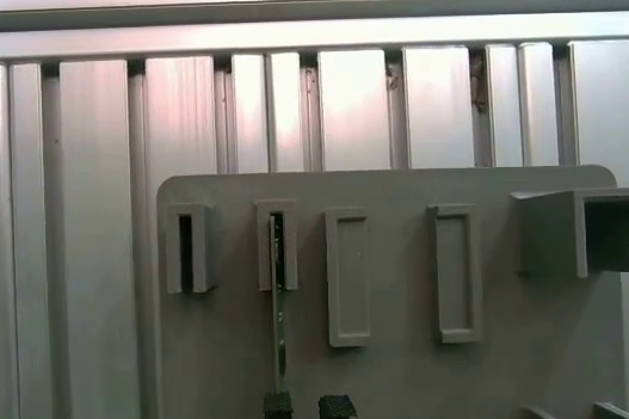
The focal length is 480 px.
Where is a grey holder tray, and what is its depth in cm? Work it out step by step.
Position in the image: (452, 299)
Opposite edges: (161, 344), (621, 332)
Apparent size = sqrt((621 - 161)**2 + (344 - 332)**2) = 460 px
True size ~ 20.6 cm
Distance = focal length * true size / apparent size = 480 * 20.6 / 460 = 21.5 cm
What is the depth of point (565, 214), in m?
0.177
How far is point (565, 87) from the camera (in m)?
0.221
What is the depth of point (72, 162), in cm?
21.5
